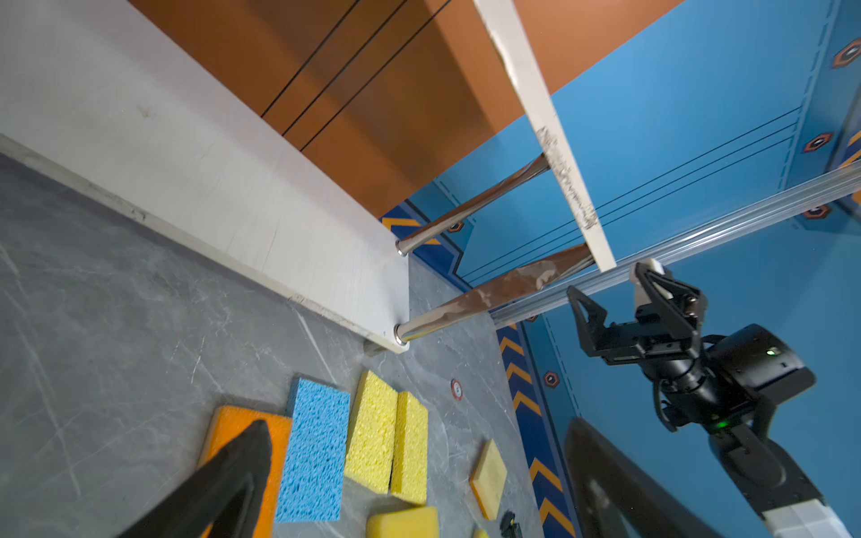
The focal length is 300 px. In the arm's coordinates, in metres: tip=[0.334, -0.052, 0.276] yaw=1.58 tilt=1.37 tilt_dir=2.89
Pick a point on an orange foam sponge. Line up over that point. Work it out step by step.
Orange foam sponge: pixel (231, 419)
Spot straight below the gripper: (113, 522)
Error right in the image ≈ 0.042 m
Error up in the image ≈ 0.069 m
Image right, in the arm's axes = (cos(yaw), sin(yaw)) = (cos(1.58), sin(1.58)) = (-0.009, 1.000)
Image up, in the arm's axes = (-sin(yaw), cos(yaw)) = (-1.000, -0.009)
Move = error right * image right + error up * image up = 0.042 * (-0.009, 1.000) + 0.069 * (-1.000, -0.009) = (-0.069, 0.041) m
New position = tip + move = (0.334, -0.052) + (-0.069, 0.041) = (0.265, -0.011) m
Distance to move = sqrt((-0.069)^2 + 0.041^2) = 0.080 m
Already lined up (within 0.02 m)? 0.080 >= 0.02, so no
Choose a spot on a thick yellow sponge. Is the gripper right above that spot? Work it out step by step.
Thick yellow sponge: pixel (410, 427)
Spot straight below the gripper: (113, 522)
Error right in the image ≈ 0.285 m
Error up in the image ≈ 0.120 m
Image right, in the arm's axes = (cos(yaw), sin(yaw)) = (cos(1.58), sin(1.58)) = (-0.009, 1.000)
Image up, in the arm's axes = (-sin(yaw), cos(yaw)) = (-1.000, -0.009)
Move = error right * image right + error up * image up = 0.285 * (-0.009, 1.000) + 0.120 * (-1.000, -0.009) = (-0.123, 0.284) m
New position = tip + move = (0.334, -0.052) + (-0.123, 0.284) = (0.211, 0.232) m
Distance to move = sqrt((-0.123)^2 + 0.284^2) = 0.309 m
Lined up (within 0.02 m)? 0.309 >= 0.02, so no
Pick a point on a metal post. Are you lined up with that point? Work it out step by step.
Metal post: pixel (410, 240)
Spot straight below the gripper: (113, 522)
Error right in the image ≈ 0.186 m
Error up in the image ≈ 0.365 m
Image right, in the arm's axes = (cos(yaw), sin(yaw)) = (cos(1.58), sin(1.58)) = (-0.009, 1.000)
Image up, in the arm's axes = (-sin(yaw), cos(yaw)) = (-1.000, -0.009)
Move = error right * image right + error up * image up = 0.186 * (-0.009, 1.000) + 0.365 * (-1.000, -0.009) = (-0.367, 0.183) m
New position = tip + move = (0.334, -0.052) + (-0.367, 0.183) = (-0.033, 0.131) m
Distance to move = sqrt((-0.367)^2 + 0.183^2) = 0.410 m
Lined up (within 0.02 m)? 0.410 >= 0.02, so no
